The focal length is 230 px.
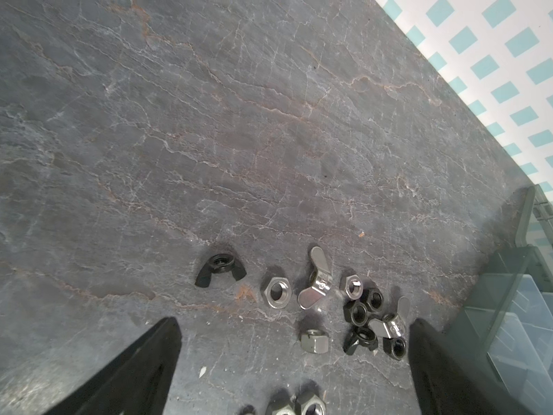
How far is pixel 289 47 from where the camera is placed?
271 mm

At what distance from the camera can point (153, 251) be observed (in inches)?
7.19

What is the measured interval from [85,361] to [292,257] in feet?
0.52

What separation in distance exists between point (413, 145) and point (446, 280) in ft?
0.58

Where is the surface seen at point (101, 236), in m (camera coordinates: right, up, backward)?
(-0.124, -0.019, -0.173)

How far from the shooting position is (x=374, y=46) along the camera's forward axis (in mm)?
331

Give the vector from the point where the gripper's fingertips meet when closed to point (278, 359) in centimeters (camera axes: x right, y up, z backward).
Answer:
(-0.4, -7.2, -10.3)

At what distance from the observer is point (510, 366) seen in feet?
0.85

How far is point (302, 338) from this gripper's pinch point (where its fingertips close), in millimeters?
116

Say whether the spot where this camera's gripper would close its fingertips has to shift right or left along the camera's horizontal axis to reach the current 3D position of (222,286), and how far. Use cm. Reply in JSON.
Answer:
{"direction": "left", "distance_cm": 4.9}

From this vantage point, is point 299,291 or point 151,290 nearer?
point 151,290

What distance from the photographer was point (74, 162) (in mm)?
176

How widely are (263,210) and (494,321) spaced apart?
0.28m

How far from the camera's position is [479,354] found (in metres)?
0.23

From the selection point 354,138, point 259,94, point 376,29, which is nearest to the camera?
point 259,94

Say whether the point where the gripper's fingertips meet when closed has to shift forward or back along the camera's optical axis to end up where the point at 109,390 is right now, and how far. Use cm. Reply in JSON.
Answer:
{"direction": "back", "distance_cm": 3.1}

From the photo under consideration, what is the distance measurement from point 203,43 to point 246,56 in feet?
0.14

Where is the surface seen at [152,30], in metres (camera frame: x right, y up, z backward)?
(-0.113, 0.152, -0.216)

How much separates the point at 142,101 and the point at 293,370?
0.25m

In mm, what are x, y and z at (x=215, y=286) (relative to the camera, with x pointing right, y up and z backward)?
(-49, -59, -193)

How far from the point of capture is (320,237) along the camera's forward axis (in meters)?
0.24

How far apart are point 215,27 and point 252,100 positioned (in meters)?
0.08

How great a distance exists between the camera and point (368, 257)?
253 millimetres

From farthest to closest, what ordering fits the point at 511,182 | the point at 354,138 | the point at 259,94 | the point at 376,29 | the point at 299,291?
the point at 511,182
the point at 376,29
the point at 354,138
the point at 259,94
the point at 299,291

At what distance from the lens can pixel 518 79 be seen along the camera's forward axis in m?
0.36

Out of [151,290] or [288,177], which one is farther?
[288,177]

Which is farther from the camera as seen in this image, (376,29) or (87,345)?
(376,29)
